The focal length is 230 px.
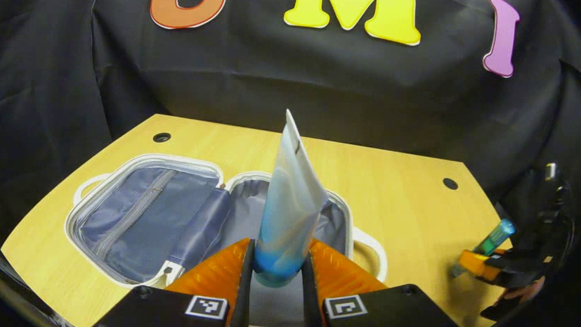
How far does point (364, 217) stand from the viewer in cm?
39.3

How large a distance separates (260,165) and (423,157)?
0.470 meters

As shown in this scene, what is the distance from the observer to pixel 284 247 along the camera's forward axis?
0.330ft

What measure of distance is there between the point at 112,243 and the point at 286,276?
0.911 ft

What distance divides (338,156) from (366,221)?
0.223 metres

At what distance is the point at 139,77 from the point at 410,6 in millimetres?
817

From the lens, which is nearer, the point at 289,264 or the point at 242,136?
the point at 289,264

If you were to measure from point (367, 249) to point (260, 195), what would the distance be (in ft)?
0.702

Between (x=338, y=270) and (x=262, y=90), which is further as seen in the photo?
(x=262, y=90)

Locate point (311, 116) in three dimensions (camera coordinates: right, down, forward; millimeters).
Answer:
(57, -140, 576)

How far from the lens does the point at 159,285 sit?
7.44 inches

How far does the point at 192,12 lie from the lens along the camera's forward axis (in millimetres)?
424

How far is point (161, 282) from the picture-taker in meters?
0.192

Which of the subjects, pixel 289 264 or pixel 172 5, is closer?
pixel 289 264

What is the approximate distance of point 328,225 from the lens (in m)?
0.359

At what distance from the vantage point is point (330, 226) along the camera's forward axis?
0.356 metres

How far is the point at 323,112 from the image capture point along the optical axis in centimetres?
56.2

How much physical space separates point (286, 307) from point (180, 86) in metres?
0.657

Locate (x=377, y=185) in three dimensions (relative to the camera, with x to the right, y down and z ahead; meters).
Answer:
(0.195, 0.058, 0.472)

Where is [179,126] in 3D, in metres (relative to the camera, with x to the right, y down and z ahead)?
(-0.328, -0.120, 0.593)

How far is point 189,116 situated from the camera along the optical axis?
25.01 inches
